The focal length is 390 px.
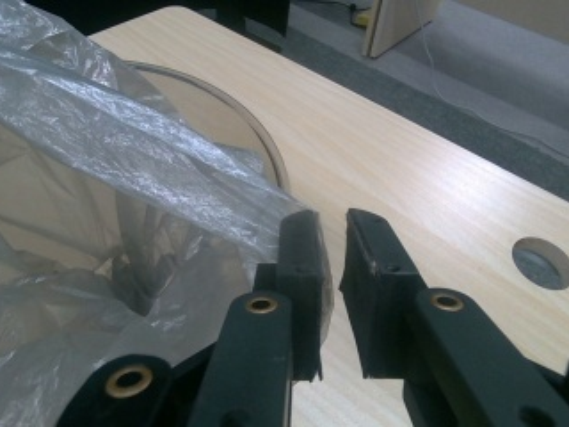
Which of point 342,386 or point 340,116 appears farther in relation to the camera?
point 340,116

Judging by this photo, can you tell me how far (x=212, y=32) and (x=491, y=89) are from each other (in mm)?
1487

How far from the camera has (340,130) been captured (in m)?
0.398

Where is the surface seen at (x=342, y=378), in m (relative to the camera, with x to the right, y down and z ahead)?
(0.037, 0.106, 0.246)

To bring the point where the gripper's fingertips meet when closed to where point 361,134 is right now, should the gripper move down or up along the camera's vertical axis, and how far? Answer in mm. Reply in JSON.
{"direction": "up", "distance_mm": 88}

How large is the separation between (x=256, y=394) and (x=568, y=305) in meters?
0.324

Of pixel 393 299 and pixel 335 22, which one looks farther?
pixel 335 22

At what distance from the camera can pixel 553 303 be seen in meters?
0.286

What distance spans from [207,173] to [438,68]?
1812 mm

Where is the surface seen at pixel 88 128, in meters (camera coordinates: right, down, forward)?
(-0.061, -0.026, 0.120)

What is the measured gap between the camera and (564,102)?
5.173 ft

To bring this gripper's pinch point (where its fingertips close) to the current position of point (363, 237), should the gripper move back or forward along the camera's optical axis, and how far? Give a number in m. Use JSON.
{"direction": "back", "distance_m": 0.022}

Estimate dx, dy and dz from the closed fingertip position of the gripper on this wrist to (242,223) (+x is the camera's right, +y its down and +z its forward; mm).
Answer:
(-24, -4, 4)

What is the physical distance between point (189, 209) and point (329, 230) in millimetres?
211

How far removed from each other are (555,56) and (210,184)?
227.5 centimetres

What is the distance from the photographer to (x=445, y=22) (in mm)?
1954

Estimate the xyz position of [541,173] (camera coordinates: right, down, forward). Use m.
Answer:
(0.889, -0.138, 1.306)

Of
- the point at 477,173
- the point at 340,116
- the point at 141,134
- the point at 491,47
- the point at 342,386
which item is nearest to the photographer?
the point at 141,134

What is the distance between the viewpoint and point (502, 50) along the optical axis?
181.4 centimetres

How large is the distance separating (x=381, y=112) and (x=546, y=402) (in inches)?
15.92

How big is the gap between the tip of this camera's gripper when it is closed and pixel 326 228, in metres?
0.208

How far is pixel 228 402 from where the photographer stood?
0.157 ft

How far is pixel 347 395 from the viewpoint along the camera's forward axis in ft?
0.786

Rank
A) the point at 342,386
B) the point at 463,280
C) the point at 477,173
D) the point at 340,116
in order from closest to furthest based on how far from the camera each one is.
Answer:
1. the point at 342,386
2. the point at 463,280
3. the point at 477,173
4. the point at 340,116

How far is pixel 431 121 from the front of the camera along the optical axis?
1.442 meters

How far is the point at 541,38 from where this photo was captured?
75.28 inches

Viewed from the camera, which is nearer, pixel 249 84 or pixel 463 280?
pixel 463 280
